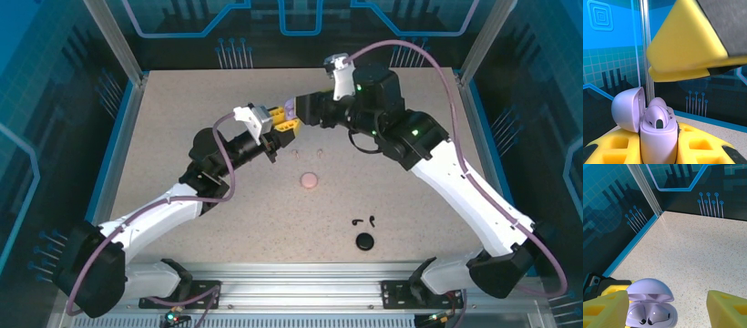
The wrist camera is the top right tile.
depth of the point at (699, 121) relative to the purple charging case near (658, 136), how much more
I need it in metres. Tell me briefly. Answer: It's 0.643 m farther away.
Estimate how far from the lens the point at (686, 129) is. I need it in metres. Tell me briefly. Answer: Its depth is about 0.078 m.
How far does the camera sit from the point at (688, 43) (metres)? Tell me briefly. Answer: It's 0.061 m away.
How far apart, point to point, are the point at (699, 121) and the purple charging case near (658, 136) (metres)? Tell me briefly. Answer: Roughly 0.693 m.
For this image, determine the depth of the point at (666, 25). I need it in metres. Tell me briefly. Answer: 0.064 m, roughly.
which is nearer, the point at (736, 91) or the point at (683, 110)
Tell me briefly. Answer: Should be the point at (736, 91).
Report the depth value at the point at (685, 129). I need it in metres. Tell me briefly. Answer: It's 0.079 m away.
